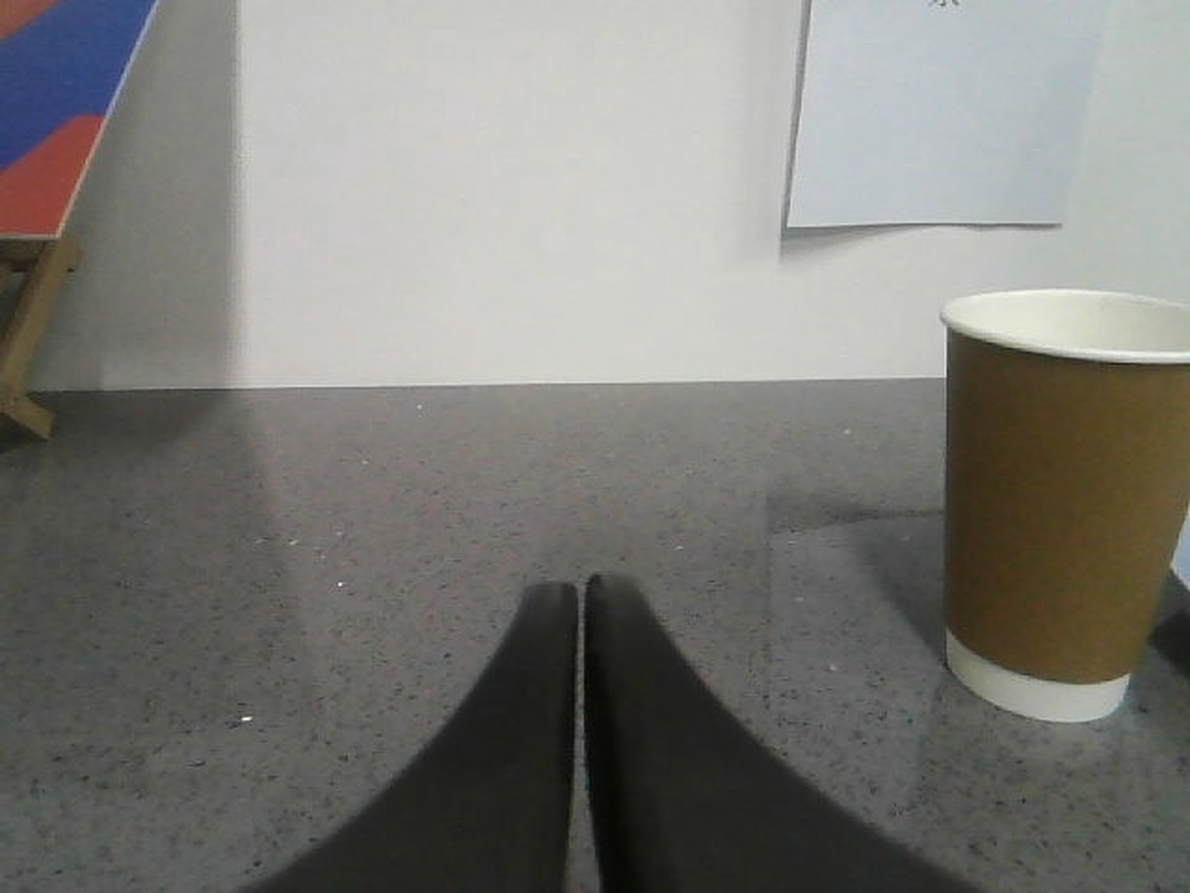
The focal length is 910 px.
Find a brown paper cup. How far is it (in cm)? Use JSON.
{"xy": [1068, 382], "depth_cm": 27.0}
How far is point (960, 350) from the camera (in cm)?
30.0
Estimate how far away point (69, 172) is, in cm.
42.8
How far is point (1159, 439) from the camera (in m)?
0.268
